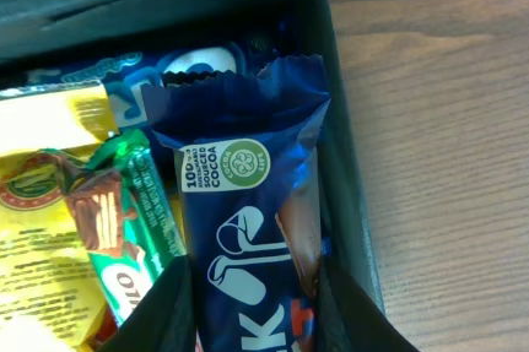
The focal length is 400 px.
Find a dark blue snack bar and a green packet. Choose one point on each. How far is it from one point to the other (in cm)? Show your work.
Dark blue snack bar: at (237, 123), depth ≈ 8.2 cm
Green packet: at (112, 188), depth ≈ 11.7 cm
Gap across the image ≈ 4.2 cm
Depth gap = 11.7 − 8.2 = 3.5 cm
Total distance = √(gap across the image² + depth gap²) = √(4.2² + 3.5²) = 5.5 cm
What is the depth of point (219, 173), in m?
0.08
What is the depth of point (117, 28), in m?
0.13
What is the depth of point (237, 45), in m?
0.15
